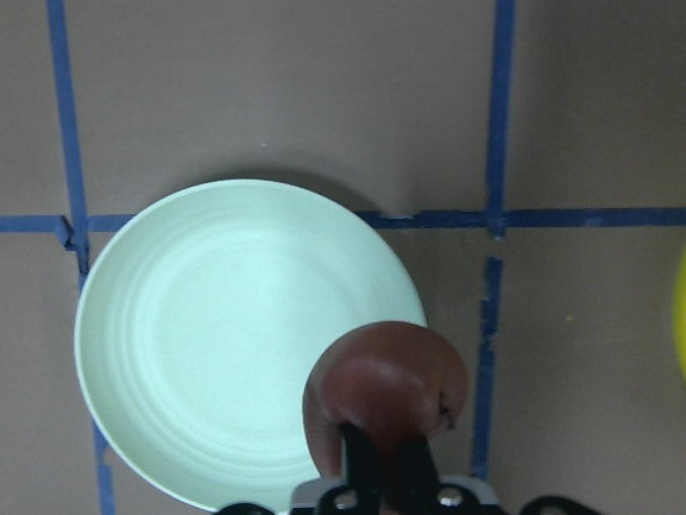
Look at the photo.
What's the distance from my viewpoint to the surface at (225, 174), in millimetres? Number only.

315

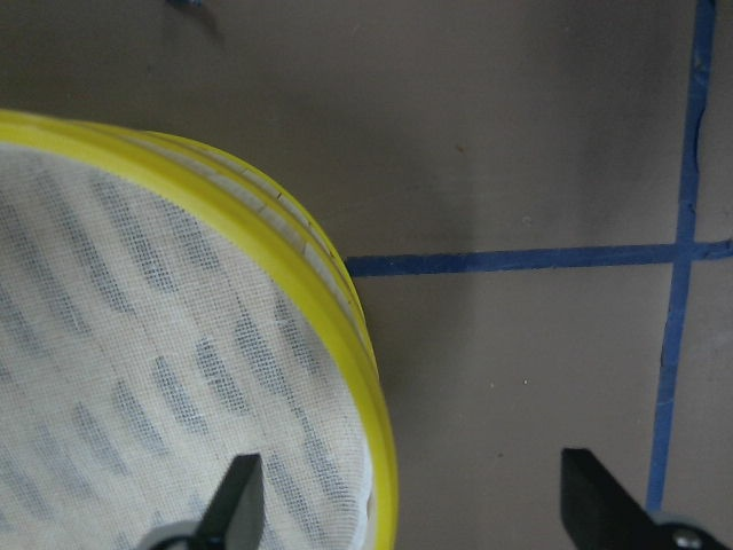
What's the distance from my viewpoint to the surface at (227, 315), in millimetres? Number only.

174

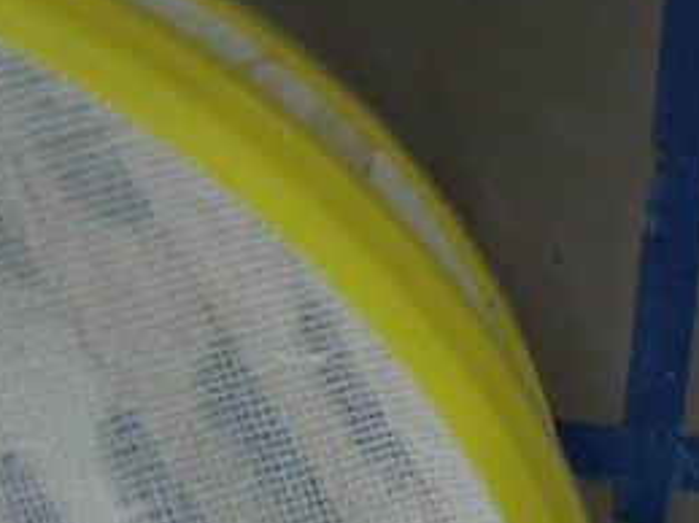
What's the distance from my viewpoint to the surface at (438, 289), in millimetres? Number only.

126

